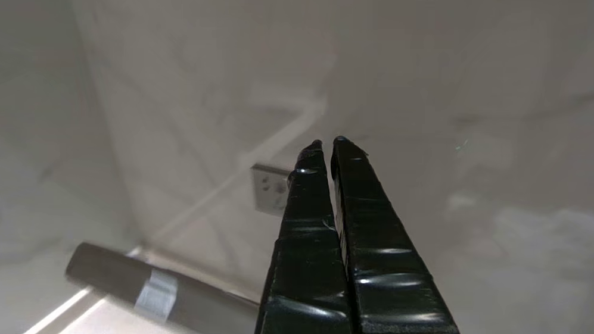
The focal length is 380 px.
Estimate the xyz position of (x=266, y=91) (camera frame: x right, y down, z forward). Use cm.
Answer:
(-4.7, -11.5, 60.0)

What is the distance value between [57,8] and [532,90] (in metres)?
0.76

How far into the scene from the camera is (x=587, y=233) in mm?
445

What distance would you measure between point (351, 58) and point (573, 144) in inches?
10.75

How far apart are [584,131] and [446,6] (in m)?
0.20

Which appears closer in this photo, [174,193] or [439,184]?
[439,184]

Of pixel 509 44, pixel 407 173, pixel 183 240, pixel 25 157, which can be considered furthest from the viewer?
pixel 183 240

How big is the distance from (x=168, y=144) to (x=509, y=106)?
0.62 metres

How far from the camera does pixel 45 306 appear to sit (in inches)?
31.27

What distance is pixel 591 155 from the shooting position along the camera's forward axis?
41.0cm

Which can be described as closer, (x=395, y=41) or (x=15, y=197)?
(x=395, y=41)

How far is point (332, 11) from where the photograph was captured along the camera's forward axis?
0.49m

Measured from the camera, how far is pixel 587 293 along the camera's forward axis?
47.7 centimetres

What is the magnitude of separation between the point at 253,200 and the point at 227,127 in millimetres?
146

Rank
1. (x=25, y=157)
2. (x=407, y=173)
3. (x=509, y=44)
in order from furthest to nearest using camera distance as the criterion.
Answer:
(x=25, y=157)
(x=407, y=173)
(x=509, y=44)

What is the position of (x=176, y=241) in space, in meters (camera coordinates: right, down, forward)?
(-0.299, 0.185, 0.962)

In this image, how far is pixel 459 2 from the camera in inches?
16.19

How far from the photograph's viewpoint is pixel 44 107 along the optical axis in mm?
710

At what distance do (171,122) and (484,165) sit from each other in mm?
558

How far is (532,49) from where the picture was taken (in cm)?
39.7

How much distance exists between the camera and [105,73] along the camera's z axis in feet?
2.57

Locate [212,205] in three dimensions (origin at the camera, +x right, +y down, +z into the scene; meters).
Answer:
(-0.176, 0.082, 0.811)

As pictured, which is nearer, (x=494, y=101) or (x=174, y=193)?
(x=494, y=101)
